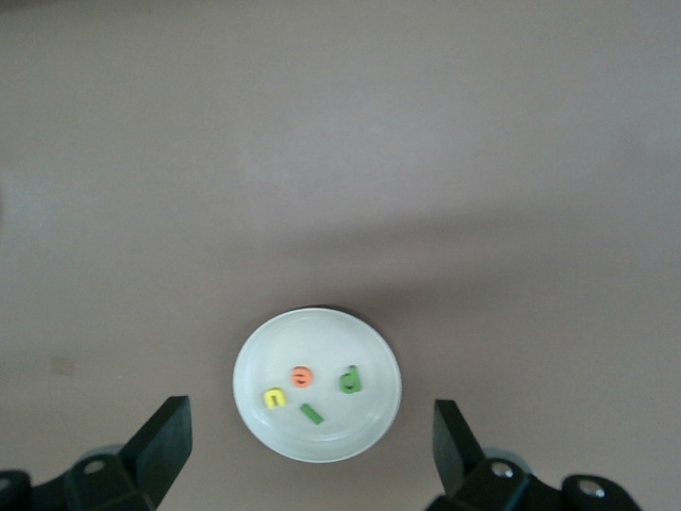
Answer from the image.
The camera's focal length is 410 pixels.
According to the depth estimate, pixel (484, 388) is 19.7 inches from the camera.
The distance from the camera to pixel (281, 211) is 18.9 inches.
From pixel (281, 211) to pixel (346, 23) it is 8.5 inches.
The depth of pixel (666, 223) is 18.0 inches.
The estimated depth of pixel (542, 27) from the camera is 17.0 inches.
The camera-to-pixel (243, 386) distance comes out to 19.5 inches.
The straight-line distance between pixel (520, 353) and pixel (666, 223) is 8.6 inches.
